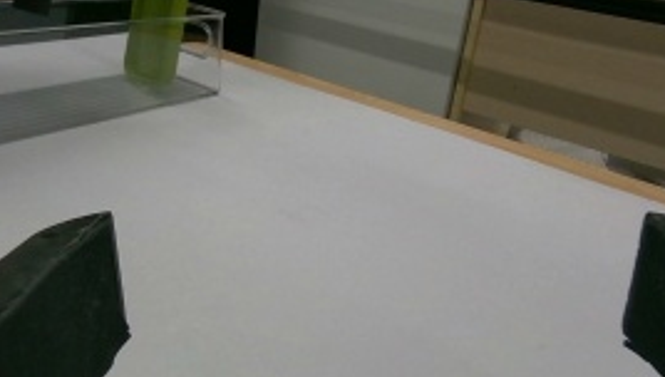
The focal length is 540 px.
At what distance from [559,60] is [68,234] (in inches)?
59.30

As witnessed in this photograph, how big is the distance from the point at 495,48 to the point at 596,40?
0.844 ft

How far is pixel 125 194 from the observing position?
1.052 feet

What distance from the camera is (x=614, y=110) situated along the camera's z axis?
1.38 meters

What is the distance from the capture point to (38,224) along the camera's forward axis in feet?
0.92

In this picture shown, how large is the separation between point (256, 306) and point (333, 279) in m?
0.04

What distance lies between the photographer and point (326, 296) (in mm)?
256

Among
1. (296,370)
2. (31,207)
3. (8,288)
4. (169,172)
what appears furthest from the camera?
(169,172)

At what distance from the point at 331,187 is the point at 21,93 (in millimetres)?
220

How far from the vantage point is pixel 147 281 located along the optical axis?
251 mm

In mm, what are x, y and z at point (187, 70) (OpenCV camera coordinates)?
(-126, -102, 469)

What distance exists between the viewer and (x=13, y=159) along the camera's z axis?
1.131 ft

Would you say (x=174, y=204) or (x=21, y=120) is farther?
(x=21, y=120)

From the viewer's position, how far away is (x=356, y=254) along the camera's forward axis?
292mm

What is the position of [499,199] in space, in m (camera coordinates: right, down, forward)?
(0.115, 0.008, 0.374)

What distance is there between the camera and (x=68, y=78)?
0.39 m

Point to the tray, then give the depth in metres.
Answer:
[33, 88], 0.367 metres
